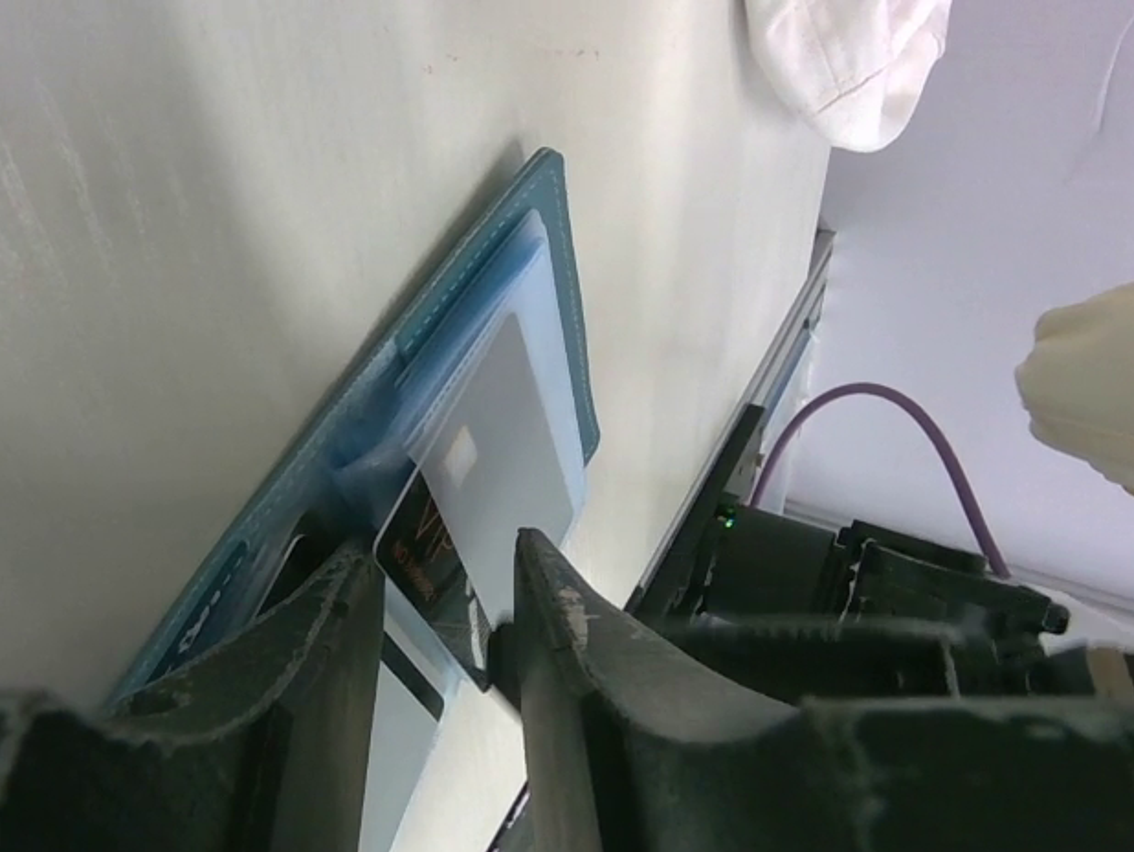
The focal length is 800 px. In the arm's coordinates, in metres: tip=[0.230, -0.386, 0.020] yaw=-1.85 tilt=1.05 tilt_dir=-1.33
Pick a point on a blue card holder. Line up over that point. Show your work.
Blue card holder: pixel (204, 614)
Spot straight below the gripper: (435, 539)
Gap right in the image ≈ -0.047 m
Gap up in the image ≈ 0.008 m, after correcting for the viewing angle (in raw pixels, the point is below the landing spot)
Image right, in the arm's axes = (cos(yaw), sin(yaw)) = (cos(-1.85), sin(-1.85)) = (-0.276, -0.961)
Image up, in the arm's axes = (-sin(yaw), cos(yaw)) = (0.961, -0.276)
Move = gap right × image right + gap up × image up = -0.047 × (-0.276, -0.961) + 0.008 × (0.961, -0.276) = (0.021, 0.043) m
Target = tip + move = (0.230, -0.386) + (0.021, 0.043) = (0.251, -0.343) m
Distance to move = √(0.021² + 0.043²) = 0.048 m
Already lined up (within 0.02 m)? 0.048 ≥ 0.02, so no
